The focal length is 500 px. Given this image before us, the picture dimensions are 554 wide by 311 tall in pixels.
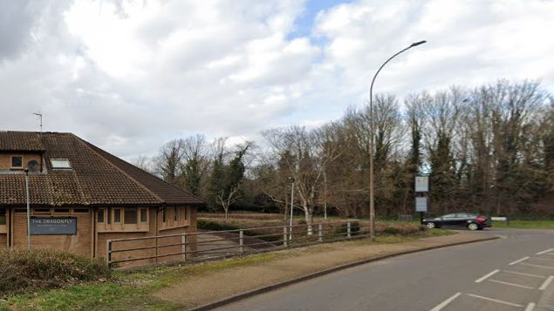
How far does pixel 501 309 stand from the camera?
352 inches

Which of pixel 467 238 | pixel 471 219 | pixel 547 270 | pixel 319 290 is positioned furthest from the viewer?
pixel 471 219

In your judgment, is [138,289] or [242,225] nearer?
[138,289]

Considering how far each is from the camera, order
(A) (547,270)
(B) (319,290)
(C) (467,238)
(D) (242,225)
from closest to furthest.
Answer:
1. (B) (319,290)
2. (A) (547,270)
3. (C) (467,238)
4. (D) (242,225)

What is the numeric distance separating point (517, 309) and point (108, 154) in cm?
3035

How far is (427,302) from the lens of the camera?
9.50 metres

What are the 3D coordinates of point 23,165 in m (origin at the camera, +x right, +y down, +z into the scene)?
(-14.38, 0.55, 28.50)

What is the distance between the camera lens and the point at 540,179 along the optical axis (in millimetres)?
54781

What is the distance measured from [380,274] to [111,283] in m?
6.93

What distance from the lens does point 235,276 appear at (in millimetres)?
12172

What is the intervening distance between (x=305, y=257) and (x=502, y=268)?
5944 millimetres

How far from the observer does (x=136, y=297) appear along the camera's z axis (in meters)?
9.27

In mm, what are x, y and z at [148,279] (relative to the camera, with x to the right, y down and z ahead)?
(-2932, 2832, 11461)

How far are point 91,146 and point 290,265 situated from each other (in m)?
23.2

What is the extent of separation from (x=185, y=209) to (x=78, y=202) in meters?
8.40

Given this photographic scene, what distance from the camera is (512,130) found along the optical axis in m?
56.9

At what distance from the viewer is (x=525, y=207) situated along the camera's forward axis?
5516 cm

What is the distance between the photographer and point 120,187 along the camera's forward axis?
2783 centimetres

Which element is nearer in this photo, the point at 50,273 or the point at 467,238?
the point at 50,273

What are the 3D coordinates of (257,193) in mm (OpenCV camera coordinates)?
(-2646, 5292, 69125)

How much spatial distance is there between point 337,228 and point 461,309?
15.9 meters

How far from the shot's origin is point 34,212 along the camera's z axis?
2544cm

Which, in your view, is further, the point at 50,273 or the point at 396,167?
the point at 396,167
